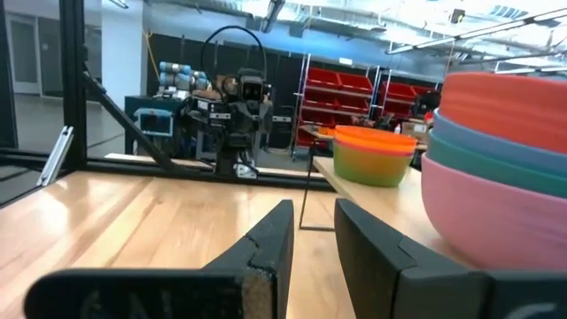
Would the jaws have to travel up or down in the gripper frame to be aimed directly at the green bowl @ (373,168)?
down
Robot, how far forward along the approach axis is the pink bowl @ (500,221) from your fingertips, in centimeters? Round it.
approximately 6 centimetres
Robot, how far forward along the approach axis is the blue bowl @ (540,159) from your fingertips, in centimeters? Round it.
approximately 5 centimetres
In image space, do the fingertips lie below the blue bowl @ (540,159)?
yes
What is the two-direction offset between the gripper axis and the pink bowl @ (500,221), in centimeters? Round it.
right 13 centimetres and down 4 centimetres
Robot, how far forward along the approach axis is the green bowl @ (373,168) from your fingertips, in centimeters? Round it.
approximately 26 centimetres
